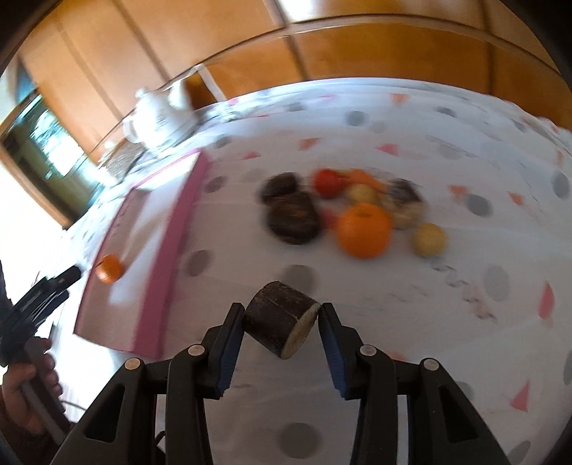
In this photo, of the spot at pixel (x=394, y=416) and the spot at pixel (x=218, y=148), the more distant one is the spot at pixel (x=218, y=148).
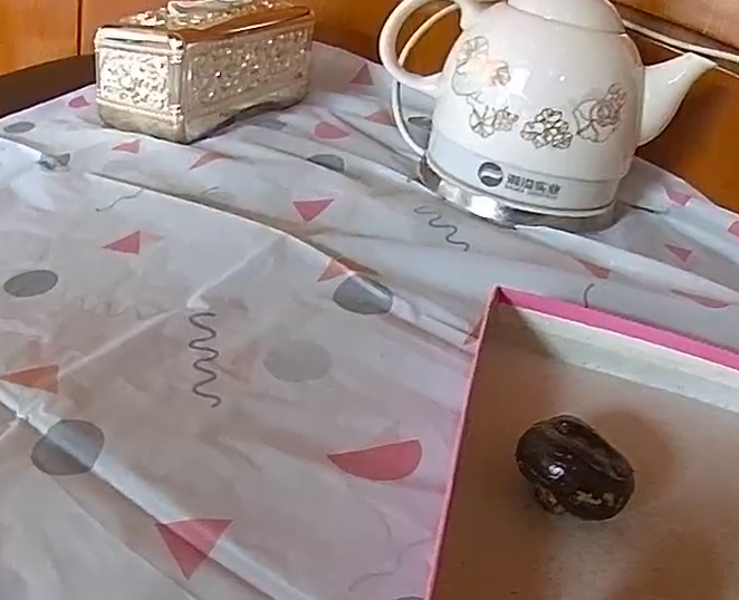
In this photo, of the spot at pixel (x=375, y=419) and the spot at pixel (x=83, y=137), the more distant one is the spot at pixel (x=83, y=137).
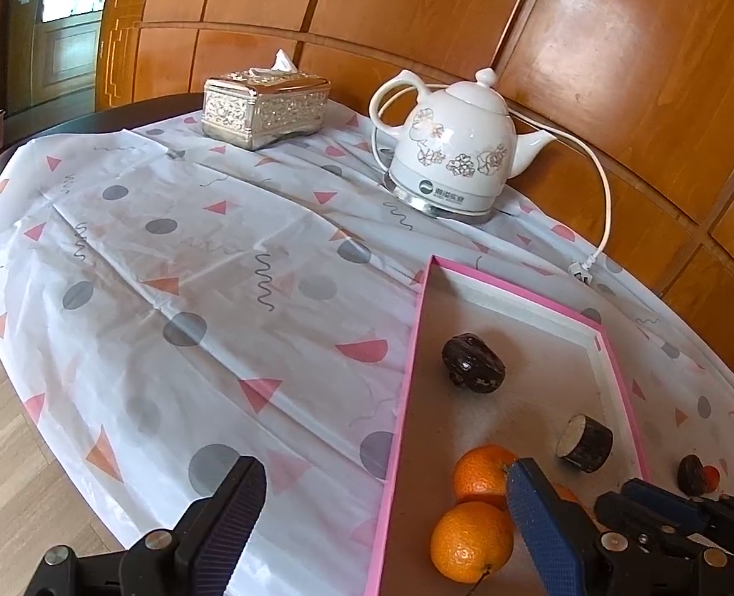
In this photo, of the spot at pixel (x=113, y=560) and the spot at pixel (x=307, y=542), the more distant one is the spot at pixel (x=307, y=542).
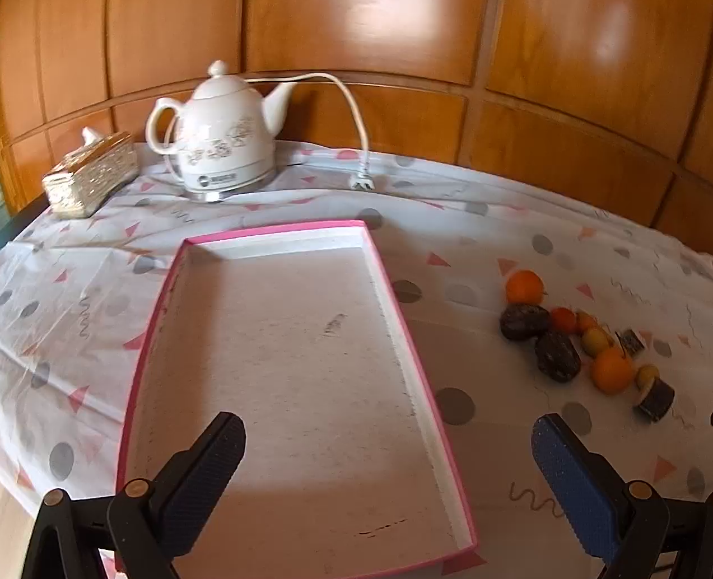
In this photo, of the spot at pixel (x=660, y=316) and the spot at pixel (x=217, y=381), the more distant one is the spot at pixel (x=660, y=316).
